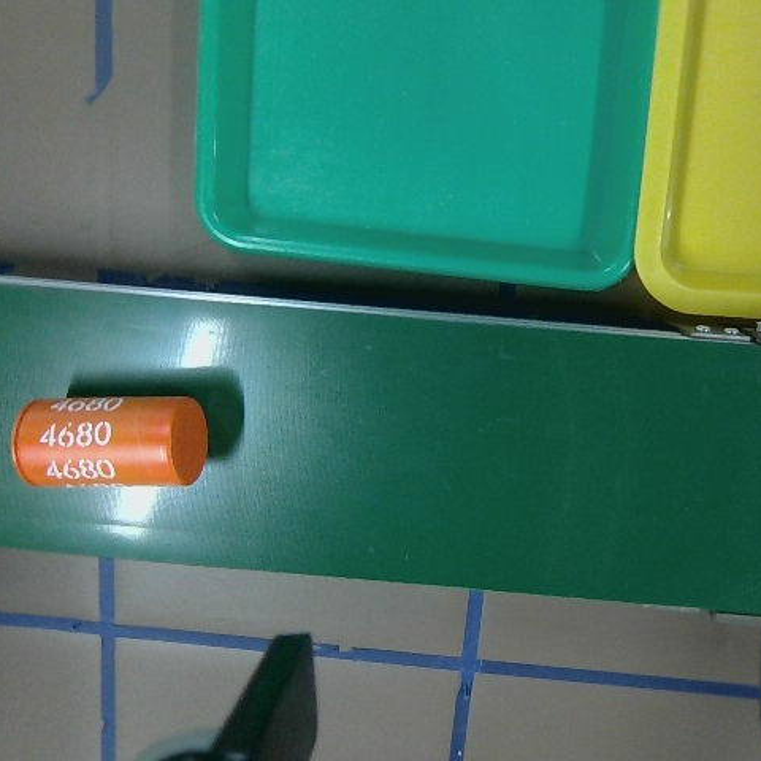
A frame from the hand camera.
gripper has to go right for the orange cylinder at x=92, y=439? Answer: no
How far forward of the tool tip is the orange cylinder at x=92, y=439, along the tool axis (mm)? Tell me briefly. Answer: Around 209 millimeters forward.
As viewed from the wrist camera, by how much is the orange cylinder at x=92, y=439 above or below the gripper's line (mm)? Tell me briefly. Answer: Move 5 millimeters up.
